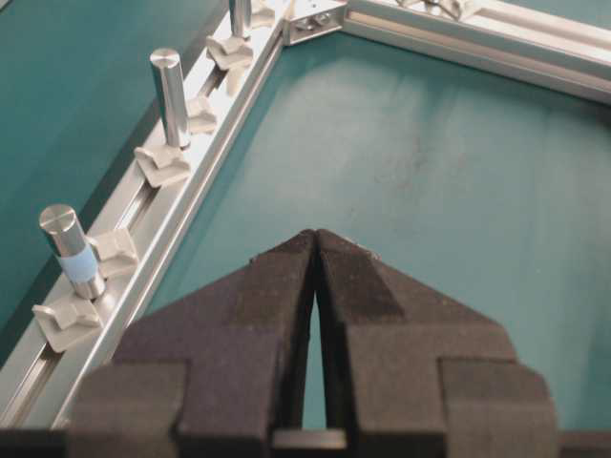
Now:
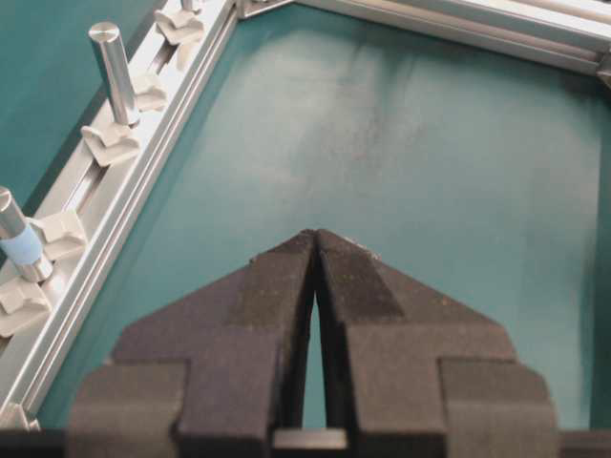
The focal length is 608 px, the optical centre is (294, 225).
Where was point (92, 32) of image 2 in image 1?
[153, 58]
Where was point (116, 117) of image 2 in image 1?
[169, 140]
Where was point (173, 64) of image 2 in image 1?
[223, 89]
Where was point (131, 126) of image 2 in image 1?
[182, 148]
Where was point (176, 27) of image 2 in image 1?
[226, 52]
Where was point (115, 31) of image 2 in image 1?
[176, 57]
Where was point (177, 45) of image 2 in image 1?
[226, 70]
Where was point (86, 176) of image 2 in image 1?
[138, 196]
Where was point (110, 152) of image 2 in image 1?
[162, 173]
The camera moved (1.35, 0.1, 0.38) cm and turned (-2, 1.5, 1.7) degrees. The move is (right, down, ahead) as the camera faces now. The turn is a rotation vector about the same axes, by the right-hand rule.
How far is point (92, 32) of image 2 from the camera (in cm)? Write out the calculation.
In image 1: (153, 58)
Lens distortion: small
Corrected for the turn = (153, 58) rotated by (2, -1.5, -1.7) degrees = (129, 38)
Disparity in x = 129 − 92 = 37 px
Pixels from centre = 129 − 294 = -165 px
Depth = (focal length × move right − pixels from centre × move ahead) / disparity = (608 × 1.35 − (-165) × 0.38) / 37 = (820.8 − (-62.7)) / 37 = 883.5 / 37 = 23.9 cm
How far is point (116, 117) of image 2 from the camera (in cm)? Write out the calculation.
In image 1: (169, 140)
Lens distortion: small
Corrected for the turn = (169, 140) rotated by (2, -1.5, -1.7) degrees = (149, 122)
Disparity in x = 149 − 116 = 33 px
Pixels from centre = 149 − 294 = -145 px
Depth = (focal length × move right − pixels from centre × move ahead) / disparity = (608 × 1.35 − (-145) × 0.38) / 33 = (820.8 − (-55.1)) / 33 = 875.9 / 33 = 26.5 cm
